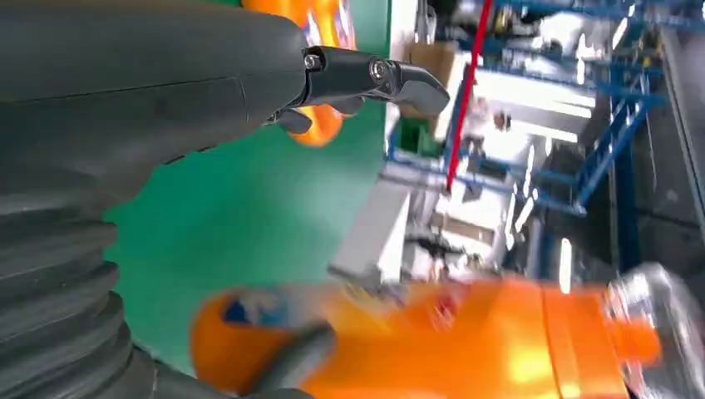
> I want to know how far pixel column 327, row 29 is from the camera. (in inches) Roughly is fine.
Roughly 17 in.
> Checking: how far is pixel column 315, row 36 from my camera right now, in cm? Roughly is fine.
Around 42 cm.
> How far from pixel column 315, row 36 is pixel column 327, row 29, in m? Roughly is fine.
Straight line: 0.03 m.
